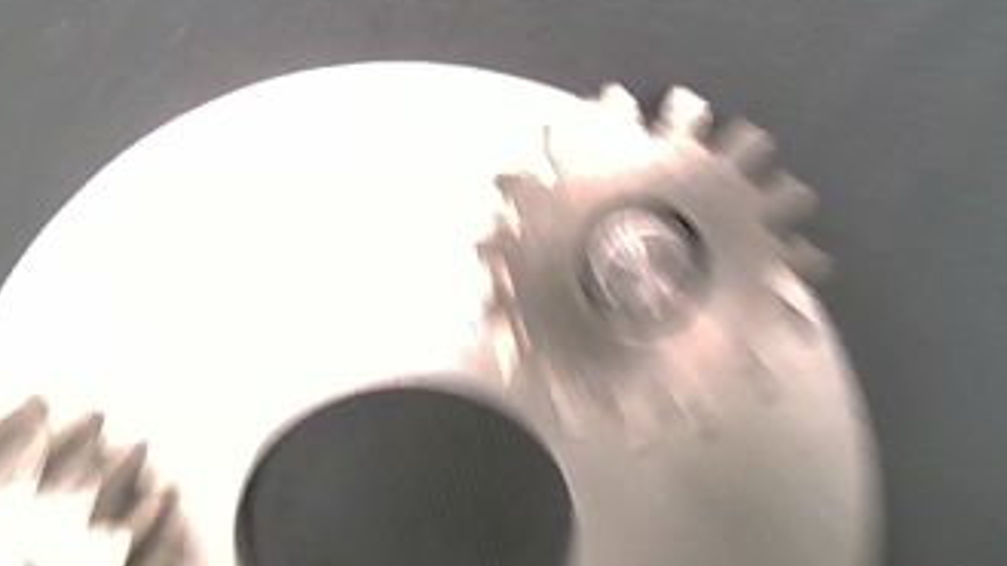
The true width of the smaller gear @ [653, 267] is 0.044 m.
